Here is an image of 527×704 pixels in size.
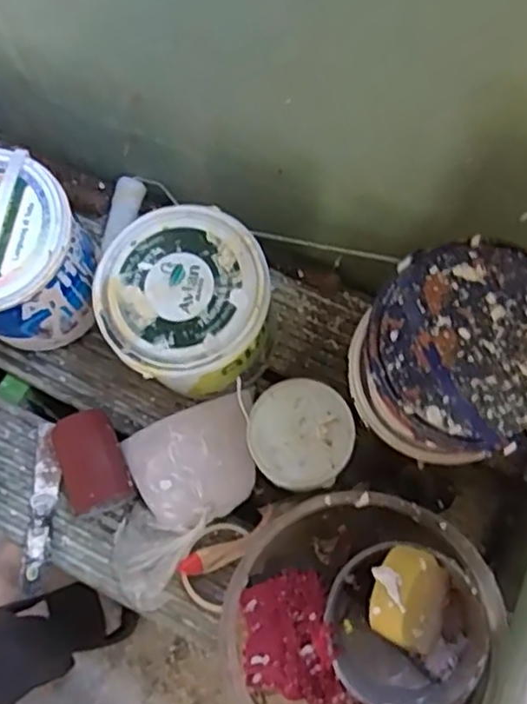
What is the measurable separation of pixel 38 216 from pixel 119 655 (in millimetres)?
898

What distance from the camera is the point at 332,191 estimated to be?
0.727m

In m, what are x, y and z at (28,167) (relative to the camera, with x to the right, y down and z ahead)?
(-0.252, -0.198, 0.731)

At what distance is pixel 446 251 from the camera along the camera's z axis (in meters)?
0.502

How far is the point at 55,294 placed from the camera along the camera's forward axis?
2.503 feet

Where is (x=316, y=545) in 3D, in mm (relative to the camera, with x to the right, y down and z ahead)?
(61, 221, 794)

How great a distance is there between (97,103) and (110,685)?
101.8 centimetres

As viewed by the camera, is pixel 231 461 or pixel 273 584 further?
pixel 231 461

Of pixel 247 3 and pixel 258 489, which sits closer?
pixel 247 3

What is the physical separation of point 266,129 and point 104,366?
383 millimetres

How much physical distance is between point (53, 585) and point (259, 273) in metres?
0.876

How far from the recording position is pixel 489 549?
81.0 centimetres

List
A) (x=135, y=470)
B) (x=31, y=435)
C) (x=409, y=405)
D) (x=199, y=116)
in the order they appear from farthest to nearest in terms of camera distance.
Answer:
(x=31, y=435), (x=135, y=470), (x=199, y=116), (x=409, y=405)

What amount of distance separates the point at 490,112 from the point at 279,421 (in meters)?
0.343

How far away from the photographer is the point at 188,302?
692mm

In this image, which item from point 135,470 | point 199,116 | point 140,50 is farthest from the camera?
point 135,470

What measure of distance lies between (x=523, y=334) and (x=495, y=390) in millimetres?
45

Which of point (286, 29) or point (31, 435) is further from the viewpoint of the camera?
point (31, 435)

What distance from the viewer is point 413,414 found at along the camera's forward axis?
48.7 cm

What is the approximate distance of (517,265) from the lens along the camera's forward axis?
493mm

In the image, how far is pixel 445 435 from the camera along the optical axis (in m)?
0.483

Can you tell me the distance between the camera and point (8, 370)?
889 mm

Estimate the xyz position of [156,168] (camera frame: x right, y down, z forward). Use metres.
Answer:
(-0.133, -0.230, 0.850)
